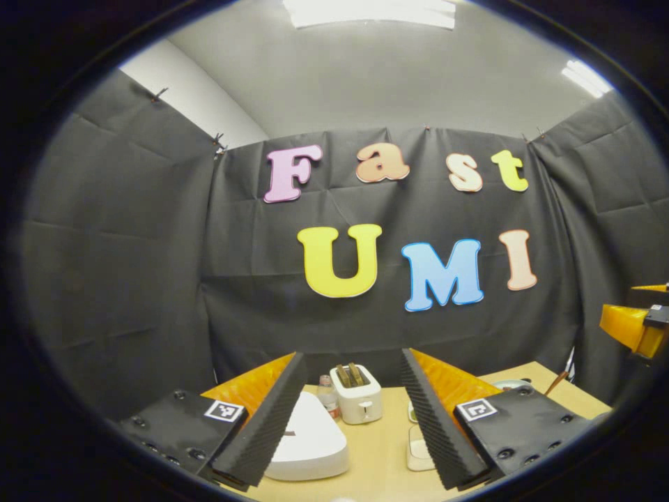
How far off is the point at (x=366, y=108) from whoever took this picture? approx. 1949 millimeters
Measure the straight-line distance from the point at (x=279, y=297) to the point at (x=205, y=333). approx. 473 millimeters
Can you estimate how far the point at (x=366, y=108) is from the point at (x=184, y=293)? approx. 2486 millimeters
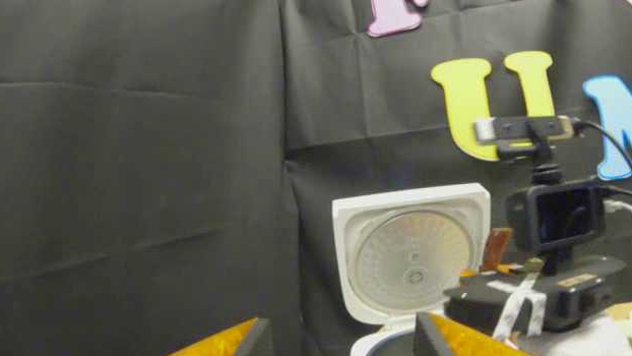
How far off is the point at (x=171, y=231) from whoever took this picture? approx. 733 millimeters
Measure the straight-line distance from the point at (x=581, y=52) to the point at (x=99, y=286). approx. 1396 millimeters
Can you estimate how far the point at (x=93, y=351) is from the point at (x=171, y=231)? approx. 400 millimeters
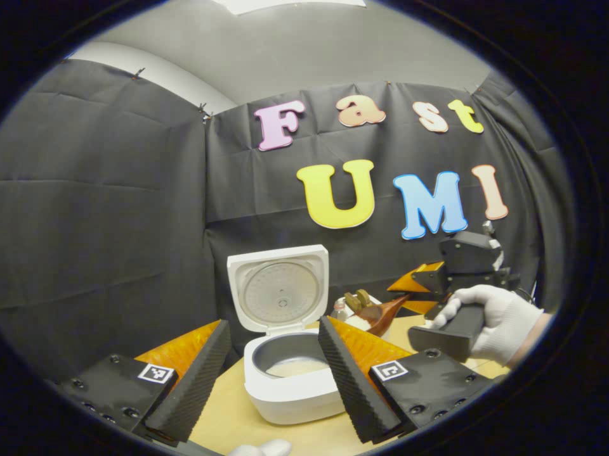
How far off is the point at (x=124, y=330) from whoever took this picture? approx. 418 millimeters
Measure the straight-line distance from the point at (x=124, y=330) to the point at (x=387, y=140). approx. 1456 millimeters
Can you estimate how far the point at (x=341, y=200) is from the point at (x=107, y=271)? approx. 1003 millimeters
